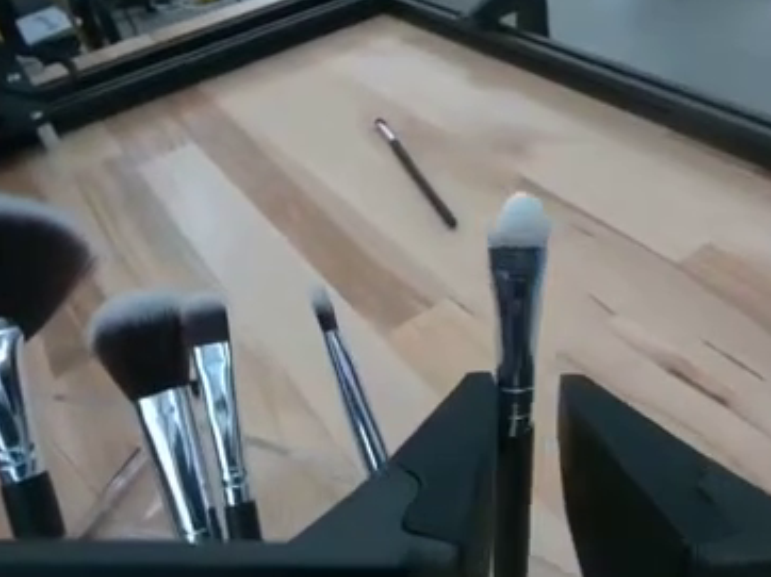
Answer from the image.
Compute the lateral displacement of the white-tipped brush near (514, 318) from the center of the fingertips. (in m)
Left 0.003 meters

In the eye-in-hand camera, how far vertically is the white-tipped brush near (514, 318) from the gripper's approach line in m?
Up 0.015 meters

